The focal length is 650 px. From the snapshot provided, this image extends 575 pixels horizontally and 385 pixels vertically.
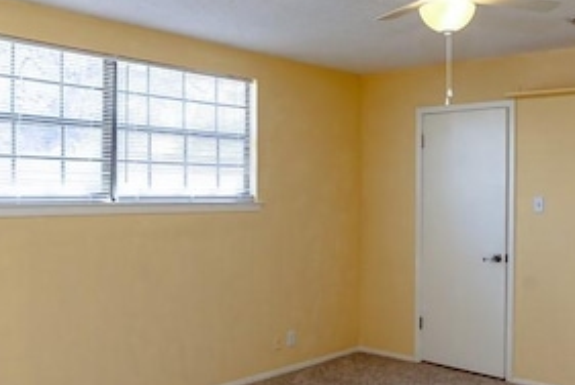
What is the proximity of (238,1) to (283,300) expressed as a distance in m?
2.45

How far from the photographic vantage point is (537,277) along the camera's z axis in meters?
4.63

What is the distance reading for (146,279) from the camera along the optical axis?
4336mm

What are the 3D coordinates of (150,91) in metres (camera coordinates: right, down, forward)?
(-0.88, -0.66, 4.44)

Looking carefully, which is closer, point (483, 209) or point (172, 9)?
point (172, 9)

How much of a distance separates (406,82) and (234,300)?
90.6 inches

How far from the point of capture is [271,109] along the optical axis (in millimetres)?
5081

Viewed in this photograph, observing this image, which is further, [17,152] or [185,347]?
[185,347]

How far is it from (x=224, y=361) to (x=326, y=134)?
202 centimetres

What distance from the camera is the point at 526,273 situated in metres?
4.70

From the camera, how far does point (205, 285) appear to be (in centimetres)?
465

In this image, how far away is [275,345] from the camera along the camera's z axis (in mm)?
5108

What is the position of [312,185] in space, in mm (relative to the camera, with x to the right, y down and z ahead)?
(219, -56, 5399)

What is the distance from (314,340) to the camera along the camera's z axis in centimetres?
542

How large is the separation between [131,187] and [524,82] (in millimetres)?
2906

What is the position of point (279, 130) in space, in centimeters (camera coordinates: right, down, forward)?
(-5, -48, 514)

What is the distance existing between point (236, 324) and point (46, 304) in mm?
1403

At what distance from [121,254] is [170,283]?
1.34ft

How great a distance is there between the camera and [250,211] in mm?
4938

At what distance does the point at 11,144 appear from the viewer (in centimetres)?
381
